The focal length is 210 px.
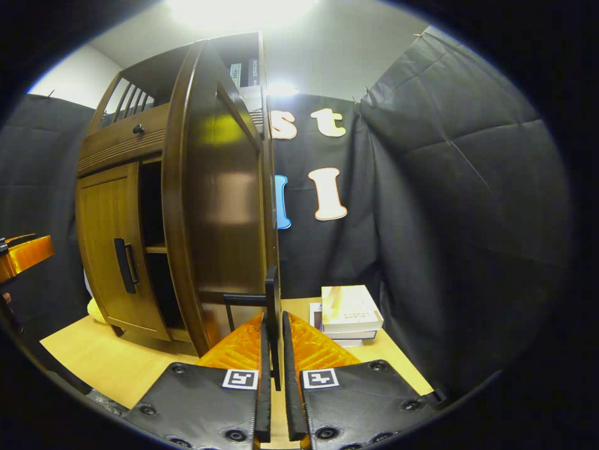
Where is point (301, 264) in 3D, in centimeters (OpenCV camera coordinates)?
(1.1, 24.4, 107.1)

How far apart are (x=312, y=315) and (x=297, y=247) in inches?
17.91

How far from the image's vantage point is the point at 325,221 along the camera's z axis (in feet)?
3.559

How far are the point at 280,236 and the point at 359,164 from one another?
0.664 meters

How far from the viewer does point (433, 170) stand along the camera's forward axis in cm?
59.3

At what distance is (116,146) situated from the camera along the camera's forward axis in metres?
0.296

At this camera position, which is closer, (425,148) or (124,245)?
(124,245)

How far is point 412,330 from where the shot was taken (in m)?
0.686

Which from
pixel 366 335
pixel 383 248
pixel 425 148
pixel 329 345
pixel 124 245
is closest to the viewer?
pixel 329 345

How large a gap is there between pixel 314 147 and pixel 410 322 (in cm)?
115.0

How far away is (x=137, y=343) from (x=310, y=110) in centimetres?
159.7

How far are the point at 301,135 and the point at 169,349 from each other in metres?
1.309

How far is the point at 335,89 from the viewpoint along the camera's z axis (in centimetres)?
119.0

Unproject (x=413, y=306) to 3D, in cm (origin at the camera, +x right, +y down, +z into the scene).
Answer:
(51.9, 39.5, 71.5)

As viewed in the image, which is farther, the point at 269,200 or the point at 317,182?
the point at 317,182

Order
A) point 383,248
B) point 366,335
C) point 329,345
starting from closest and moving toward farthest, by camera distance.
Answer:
point 329,345 → point 366,335 → point 383,248

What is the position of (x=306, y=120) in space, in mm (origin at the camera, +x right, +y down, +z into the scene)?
(61, -738, 1099)

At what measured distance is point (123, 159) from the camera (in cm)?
30.2

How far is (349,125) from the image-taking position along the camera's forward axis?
1143mm

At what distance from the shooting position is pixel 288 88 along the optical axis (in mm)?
1149

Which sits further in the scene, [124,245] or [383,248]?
[383,248]

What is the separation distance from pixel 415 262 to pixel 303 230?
597mm

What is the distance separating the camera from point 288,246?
3.463 feet
